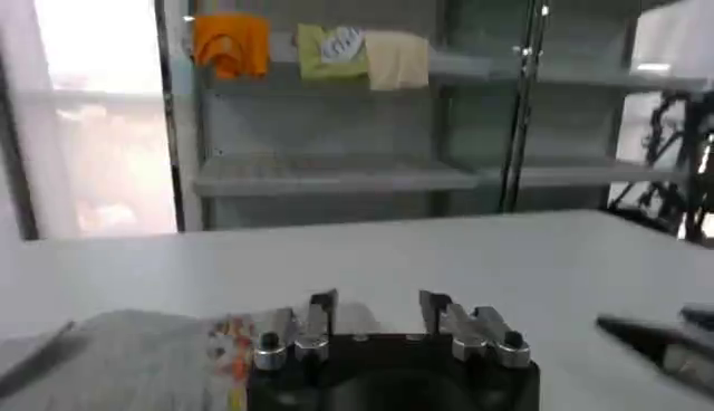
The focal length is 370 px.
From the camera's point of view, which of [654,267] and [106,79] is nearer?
[654,267]

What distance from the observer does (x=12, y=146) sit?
4.505 feet

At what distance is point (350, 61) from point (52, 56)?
1149 mm

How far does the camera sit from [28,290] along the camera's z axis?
355 millimetres

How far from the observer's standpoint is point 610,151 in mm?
1837

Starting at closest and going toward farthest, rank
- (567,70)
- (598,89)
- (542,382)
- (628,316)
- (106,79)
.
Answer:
1. (542,382)
2. (628,316)
3. (567,70)
4. (106,79)
5. (598,89)

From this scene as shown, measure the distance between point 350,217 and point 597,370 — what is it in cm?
125.6

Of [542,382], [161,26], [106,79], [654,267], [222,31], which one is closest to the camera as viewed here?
[542,382]

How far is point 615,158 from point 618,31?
1.924 ft

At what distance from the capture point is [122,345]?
0.271 meters

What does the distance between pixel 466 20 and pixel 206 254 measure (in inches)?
52.42

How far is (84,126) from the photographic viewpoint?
141.6cm

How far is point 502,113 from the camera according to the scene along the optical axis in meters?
1.154

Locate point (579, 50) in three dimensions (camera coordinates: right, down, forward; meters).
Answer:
(0.974, -0.701, 1.606)

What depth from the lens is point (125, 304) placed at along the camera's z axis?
13.49 inches

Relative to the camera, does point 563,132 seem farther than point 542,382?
Yes

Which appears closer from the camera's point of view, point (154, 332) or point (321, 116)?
point (154, 332)

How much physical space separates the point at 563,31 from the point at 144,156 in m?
1.827

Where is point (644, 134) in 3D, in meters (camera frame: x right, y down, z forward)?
(1.475, -0.389, 1.880)

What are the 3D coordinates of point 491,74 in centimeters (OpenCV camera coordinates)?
(42.9, -43.7, 118.0)

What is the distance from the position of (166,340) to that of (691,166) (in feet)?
7.281

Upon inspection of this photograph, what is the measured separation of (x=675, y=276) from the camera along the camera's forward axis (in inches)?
18.04

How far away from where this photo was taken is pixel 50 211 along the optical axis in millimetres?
1477
